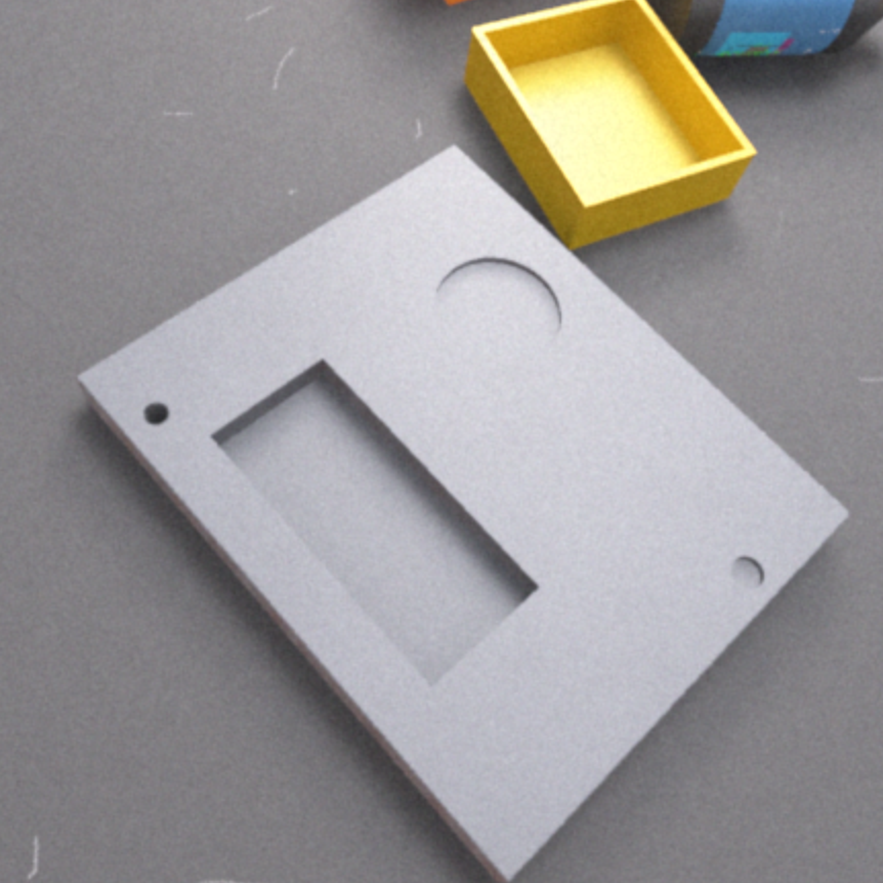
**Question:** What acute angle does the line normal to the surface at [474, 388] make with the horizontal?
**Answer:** 90 deg.

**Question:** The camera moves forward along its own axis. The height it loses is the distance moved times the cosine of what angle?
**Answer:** 26 deg.

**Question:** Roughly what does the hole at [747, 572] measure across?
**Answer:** 1.2 cm.

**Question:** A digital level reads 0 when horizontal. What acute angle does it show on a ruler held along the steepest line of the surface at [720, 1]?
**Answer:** 66 deg.

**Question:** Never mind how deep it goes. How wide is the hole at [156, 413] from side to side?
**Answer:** 0.8 cm.

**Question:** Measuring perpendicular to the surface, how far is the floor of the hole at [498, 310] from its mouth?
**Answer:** 0.3 cm.

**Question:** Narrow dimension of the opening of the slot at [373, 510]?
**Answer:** 4.7 cm.

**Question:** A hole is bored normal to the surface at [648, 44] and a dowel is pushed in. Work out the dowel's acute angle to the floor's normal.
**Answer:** 90 deg.

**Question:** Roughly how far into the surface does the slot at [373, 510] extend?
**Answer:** 1.1 cm.

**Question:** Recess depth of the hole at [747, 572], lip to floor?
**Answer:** 0.3 cm.

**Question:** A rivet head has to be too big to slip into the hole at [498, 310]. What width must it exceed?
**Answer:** 4.7 cm.

